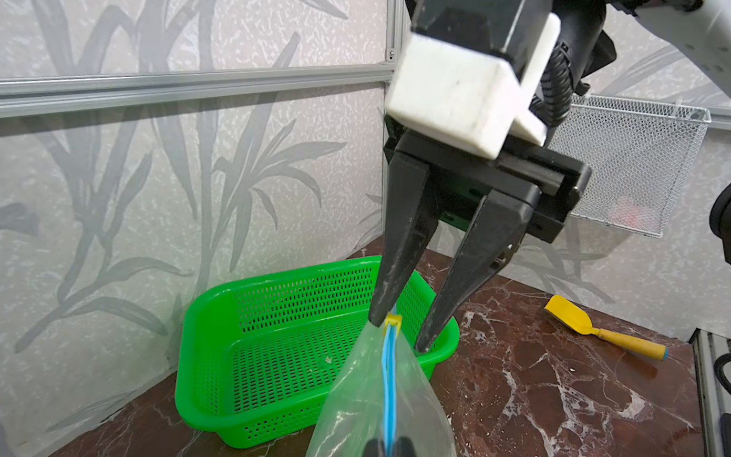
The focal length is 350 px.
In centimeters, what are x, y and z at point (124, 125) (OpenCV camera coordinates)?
(-30.4, -12.0, 48.8)

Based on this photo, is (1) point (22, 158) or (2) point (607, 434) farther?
(2) point (607, 434)

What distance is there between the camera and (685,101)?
0.563 meters

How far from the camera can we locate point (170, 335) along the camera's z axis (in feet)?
1.955

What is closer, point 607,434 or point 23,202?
point 23,202

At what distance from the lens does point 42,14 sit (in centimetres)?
40.9

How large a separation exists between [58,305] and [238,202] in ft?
0.897

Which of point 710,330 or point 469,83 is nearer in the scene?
point 469,83

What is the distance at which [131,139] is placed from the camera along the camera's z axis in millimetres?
496

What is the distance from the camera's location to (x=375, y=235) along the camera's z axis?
3.342 ft

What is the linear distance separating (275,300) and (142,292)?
0.194 m

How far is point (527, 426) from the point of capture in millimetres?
472

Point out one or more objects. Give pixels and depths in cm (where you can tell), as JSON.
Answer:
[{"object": "yellow slider", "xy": [393, 321]}, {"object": "green basket", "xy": [198, 334], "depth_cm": 52.4}]

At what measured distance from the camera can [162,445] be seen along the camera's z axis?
467 millimetres

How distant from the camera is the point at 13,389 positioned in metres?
0.453

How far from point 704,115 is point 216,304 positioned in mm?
808

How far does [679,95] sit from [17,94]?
88.9 cm

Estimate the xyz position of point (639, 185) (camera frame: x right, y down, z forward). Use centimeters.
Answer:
(47.5, -6.8, 57.8)
